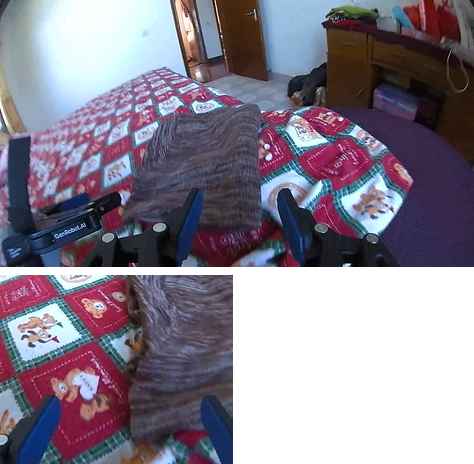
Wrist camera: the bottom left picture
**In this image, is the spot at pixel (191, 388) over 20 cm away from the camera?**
no

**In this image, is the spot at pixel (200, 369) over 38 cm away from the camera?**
no

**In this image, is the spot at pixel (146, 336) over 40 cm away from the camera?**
no

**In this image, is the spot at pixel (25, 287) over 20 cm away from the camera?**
yes

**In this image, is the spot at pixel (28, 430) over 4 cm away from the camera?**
yes

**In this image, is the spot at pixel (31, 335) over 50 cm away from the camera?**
no

